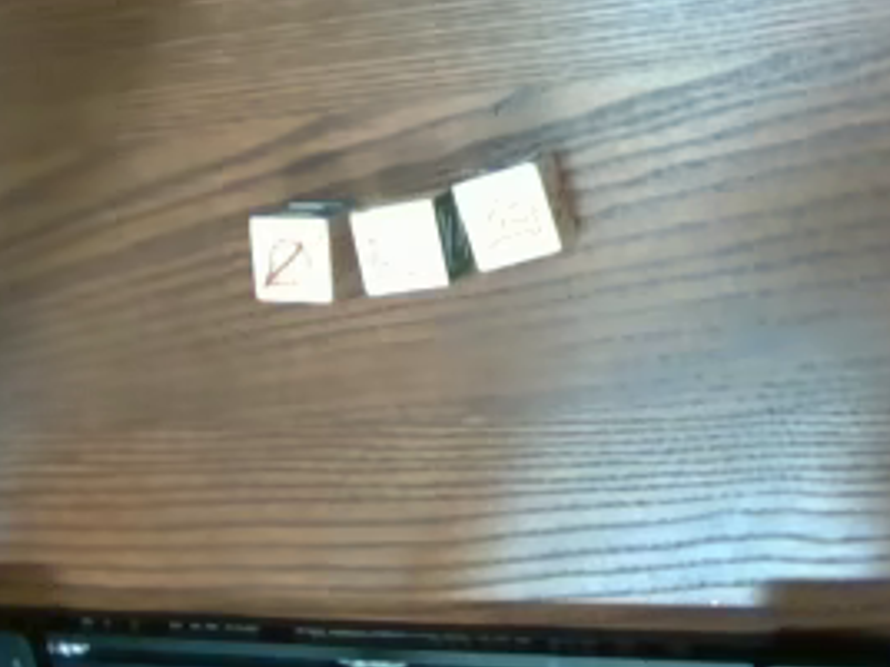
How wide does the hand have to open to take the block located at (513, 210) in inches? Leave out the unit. 1.3
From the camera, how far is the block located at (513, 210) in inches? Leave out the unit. 13.8
